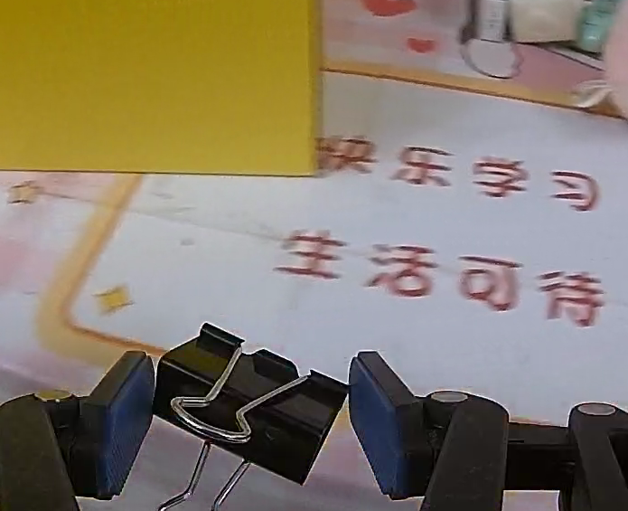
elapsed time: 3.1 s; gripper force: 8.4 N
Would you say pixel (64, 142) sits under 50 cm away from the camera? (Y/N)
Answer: Y
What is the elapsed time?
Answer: 3.1 s
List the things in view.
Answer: Gripper jaws, binder clip, yellow object, printed mat, partly visible items at the top right
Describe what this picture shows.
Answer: A robot gripper has its two jaws on either side of a black binder clip, above a pale surface printed with red Chinese characters, with a yellow object at the upper left.
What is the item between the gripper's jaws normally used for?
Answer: Holding sheets of paper together
